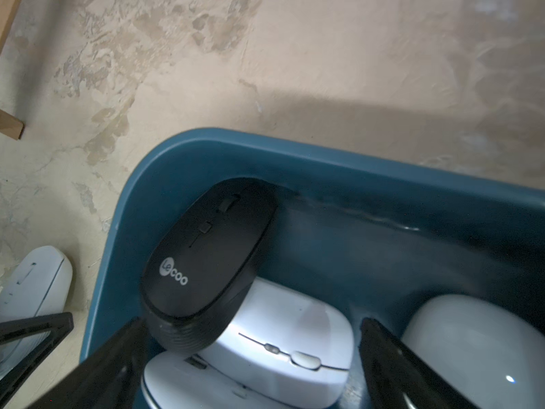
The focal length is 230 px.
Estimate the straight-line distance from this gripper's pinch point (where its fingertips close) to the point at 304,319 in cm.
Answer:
4.3

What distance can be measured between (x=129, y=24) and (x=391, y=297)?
0.300 meters

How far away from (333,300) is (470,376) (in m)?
0.063

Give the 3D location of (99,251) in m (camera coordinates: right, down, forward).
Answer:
(-0.158, 0.040, 0.196)

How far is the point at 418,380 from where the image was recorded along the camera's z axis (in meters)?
0.067

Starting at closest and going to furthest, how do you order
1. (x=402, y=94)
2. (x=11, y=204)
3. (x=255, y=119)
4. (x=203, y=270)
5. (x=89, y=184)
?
(x=203, y=270) → (x=402, y=94) → (x=255, y=119) → (x=89, y=184) → (x=11, y=204)

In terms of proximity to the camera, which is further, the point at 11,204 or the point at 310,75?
the point at 11,204

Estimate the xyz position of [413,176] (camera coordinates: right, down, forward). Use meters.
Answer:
(0.047, -0.009, 0.082)

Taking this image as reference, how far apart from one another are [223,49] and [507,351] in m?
0.232

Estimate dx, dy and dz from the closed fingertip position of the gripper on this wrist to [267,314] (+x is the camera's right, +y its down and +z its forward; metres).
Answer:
(0.004, 0.008, 0.036)

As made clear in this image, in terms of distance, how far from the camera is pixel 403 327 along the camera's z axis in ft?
0.450

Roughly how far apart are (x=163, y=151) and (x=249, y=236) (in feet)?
0.194

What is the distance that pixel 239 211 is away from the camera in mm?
130

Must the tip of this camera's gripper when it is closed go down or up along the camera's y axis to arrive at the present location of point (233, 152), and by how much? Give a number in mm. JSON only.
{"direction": "up", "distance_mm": 73}

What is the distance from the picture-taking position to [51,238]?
0.693 feet

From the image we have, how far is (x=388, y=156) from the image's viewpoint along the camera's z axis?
145 mm

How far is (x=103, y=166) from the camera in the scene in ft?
0.661

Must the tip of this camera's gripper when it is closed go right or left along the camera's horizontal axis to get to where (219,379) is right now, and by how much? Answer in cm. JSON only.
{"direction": "left", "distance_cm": 2.2}

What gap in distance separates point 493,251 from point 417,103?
8.5cm

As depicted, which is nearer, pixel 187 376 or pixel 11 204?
pixel 187 376

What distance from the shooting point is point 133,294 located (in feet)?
0.417

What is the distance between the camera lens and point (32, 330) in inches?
6.06

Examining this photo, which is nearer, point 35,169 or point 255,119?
point 255,119

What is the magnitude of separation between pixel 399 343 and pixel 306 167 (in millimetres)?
68

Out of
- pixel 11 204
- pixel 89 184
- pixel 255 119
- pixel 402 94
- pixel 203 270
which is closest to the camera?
pixel 203 270

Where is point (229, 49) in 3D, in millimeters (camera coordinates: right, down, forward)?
(-35, -115, 179)

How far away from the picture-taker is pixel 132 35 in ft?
0.668
